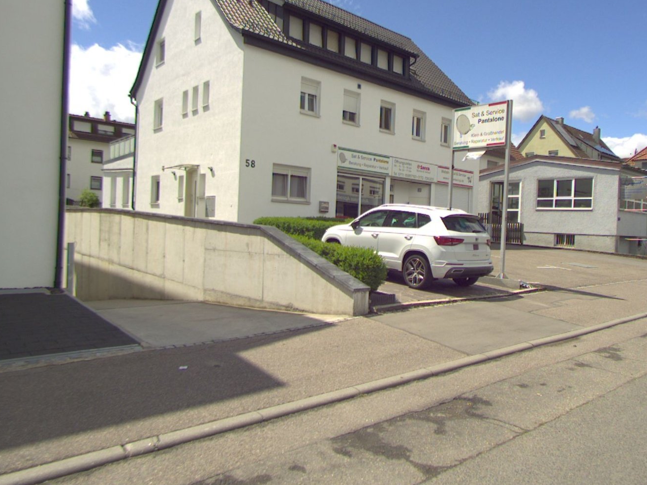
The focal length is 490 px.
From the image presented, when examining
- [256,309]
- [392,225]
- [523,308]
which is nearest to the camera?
[523,308]

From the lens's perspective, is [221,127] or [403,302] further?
[221,127]

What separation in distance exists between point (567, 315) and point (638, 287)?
16.7ft

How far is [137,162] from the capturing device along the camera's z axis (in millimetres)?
25473

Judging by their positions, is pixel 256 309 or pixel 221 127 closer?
pixel 256 309

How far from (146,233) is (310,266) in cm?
821

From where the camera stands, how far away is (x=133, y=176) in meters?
25.6

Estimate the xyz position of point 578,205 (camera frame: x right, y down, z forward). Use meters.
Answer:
(14.13, -1.96, 26.27)

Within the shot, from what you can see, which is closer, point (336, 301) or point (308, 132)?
point (336, 301)

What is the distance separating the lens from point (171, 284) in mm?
13150

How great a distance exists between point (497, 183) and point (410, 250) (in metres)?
25.6

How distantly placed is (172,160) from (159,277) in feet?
30.1

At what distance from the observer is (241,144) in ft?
55.5

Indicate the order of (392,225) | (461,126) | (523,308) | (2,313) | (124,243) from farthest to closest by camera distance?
1. (124,243)
2. (461,126)
3. (392,225)
4. (523,308)
5. (2,313)

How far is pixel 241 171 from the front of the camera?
1696cm

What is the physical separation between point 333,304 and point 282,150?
1108 cm

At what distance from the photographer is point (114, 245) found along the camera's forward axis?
17.3 m

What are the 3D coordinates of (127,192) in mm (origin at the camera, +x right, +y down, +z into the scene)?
(-11030, -2730, 28119)

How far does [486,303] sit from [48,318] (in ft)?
22.5

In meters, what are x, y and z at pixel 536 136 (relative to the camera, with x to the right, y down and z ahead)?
(21.87, -10.49, 48.76)

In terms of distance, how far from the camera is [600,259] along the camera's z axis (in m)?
18.3

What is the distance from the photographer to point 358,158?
20184 mm

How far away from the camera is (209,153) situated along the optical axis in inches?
738
